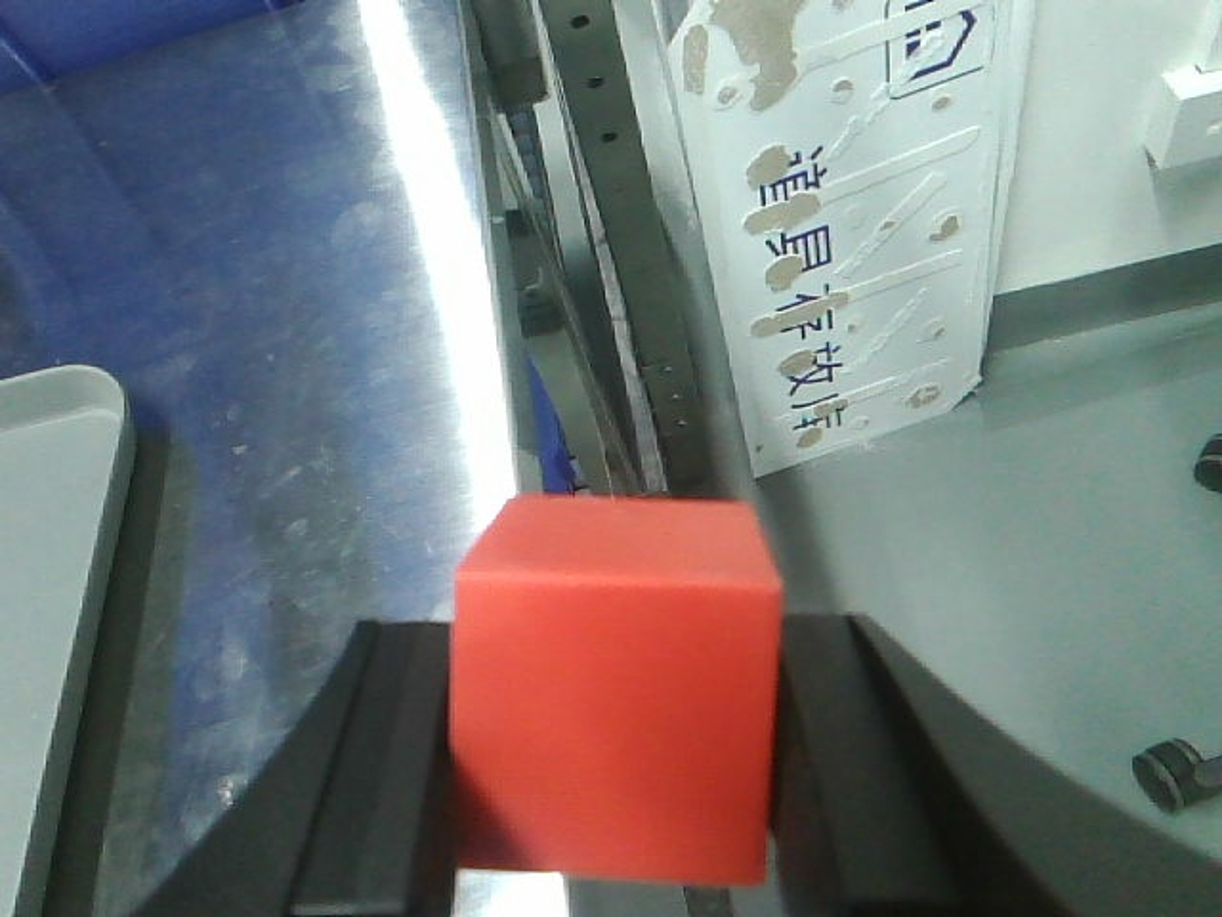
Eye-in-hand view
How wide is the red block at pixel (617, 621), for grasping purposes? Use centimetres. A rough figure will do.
3
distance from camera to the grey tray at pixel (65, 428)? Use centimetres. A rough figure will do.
35
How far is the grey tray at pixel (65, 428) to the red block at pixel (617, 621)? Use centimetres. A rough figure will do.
33
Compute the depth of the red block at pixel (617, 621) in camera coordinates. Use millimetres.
91
